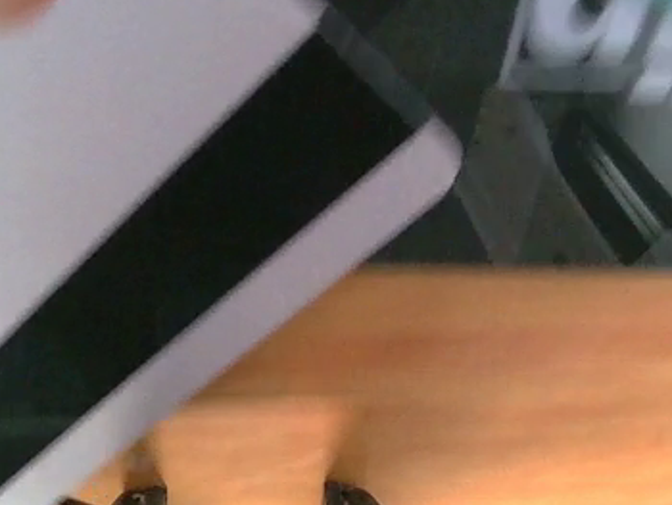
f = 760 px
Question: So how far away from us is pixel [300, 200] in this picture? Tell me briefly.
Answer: Approximately 6.5 centimeters.

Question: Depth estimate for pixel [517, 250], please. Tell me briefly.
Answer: Roughly 7.3 centimeters.

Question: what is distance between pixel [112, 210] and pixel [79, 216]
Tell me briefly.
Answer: That's roughly 0.3 centimeters.

